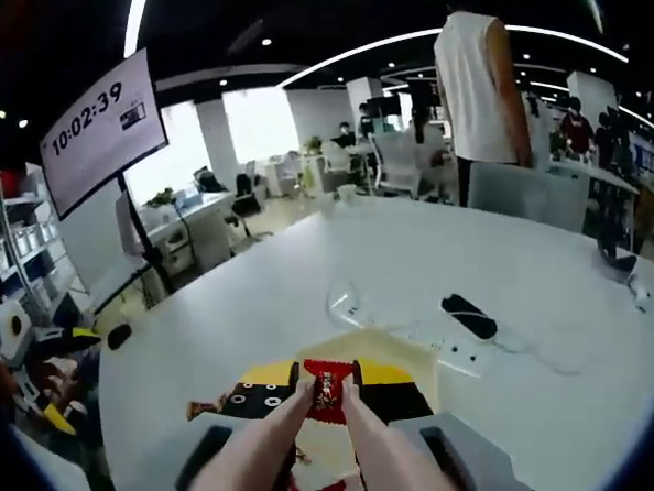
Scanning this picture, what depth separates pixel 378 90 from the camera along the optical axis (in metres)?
5.36

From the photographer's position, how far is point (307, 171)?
4005 mm

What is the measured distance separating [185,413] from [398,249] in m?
0.59

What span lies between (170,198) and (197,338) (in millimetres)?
2448

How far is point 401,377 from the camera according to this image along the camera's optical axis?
84 mm

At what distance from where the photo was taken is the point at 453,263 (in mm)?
476

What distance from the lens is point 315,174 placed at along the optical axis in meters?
3.89

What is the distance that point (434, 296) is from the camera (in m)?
0.40

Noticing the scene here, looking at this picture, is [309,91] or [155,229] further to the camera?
[309,91]

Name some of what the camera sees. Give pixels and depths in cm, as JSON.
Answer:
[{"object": "red wrapped candy", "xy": [326, 390], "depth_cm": 10.4}, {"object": "container", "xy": [416, 360], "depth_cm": 27.4}]

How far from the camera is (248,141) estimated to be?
15.328ft

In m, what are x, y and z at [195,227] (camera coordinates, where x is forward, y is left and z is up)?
(2.255, 1.436, 0.207)

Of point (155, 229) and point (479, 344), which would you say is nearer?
point (479, 344)

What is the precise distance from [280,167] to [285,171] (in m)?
0.14

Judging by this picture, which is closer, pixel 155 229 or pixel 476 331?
pixel 476 331

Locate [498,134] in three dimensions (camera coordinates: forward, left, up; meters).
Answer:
(0.606, -0.621, 0.409)

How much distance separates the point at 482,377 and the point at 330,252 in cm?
48.7

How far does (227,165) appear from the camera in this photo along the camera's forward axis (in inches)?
176.82
